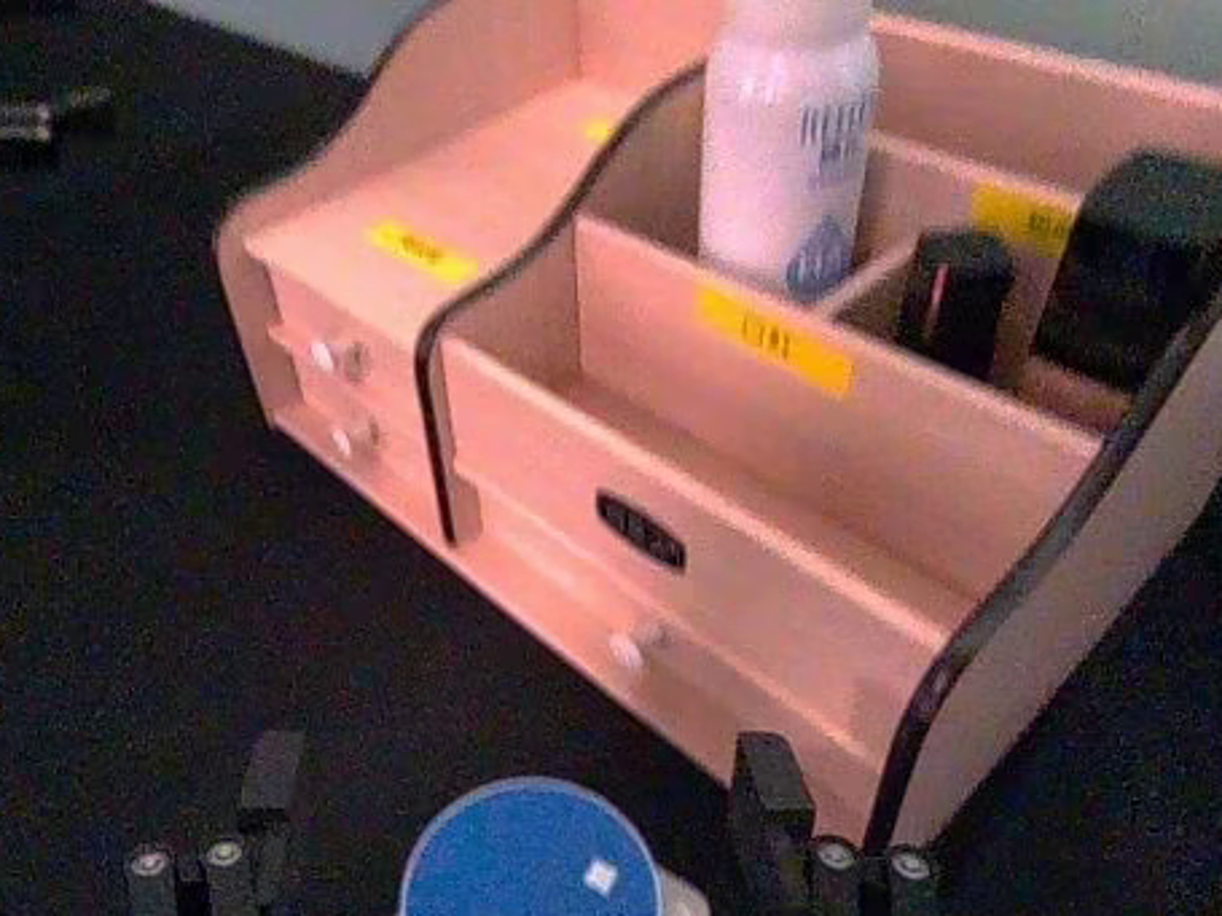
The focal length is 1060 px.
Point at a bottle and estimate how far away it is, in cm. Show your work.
Position in the image: (790, 73)
Opposite edges: (708, 76), (873, 103)
Apparent size = √((873 − 708)² + (103 − 76)²) = 167 px
Real size ≈ 4.2 cm
Distance from the camera = focal length × real size ÷ apparent size = 1060 × 4.2 ÷ 167 = 26.7 cm
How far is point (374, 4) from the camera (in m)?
0.662
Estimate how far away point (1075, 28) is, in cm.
37.8
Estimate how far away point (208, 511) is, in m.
0.394
